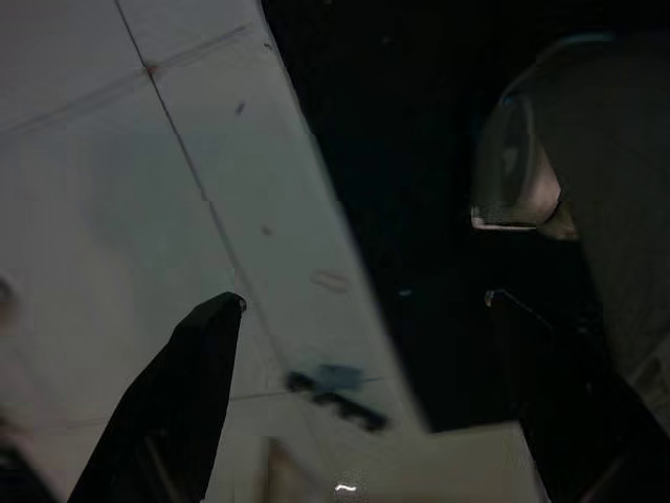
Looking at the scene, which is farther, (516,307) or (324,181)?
(324,181)

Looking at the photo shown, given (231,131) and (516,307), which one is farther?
(231,131)

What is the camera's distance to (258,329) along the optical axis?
27.88 inches

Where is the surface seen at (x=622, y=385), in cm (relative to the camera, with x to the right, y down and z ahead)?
(4.3, 2.0, 6.4)

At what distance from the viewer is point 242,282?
0.671 meters

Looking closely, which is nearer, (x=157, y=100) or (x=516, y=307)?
(x=516, y=307)

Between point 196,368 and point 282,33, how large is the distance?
493 millimetres

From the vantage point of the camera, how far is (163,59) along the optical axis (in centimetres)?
54.7

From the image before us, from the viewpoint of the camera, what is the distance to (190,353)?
0.080m

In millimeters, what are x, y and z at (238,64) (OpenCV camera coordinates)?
(-123, -230, 526)

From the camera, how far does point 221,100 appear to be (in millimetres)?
554

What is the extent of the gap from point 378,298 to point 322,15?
37.3 cm

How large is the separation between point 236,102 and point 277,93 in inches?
2.49

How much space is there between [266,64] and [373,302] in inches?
13.87

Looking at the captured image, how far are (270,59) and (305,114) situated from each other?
0.074m

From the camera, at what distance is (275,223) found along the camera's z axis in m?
0.617

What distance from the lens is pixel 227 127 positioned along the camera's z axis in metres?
0.570

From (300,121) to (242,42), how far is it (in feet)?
0.374

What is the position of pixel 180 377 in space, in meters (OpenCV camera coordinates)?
(-0.028, 0.022, 0.075)

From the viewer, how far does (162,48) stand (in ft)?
1.781

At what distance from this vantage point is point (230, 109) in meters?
0.556
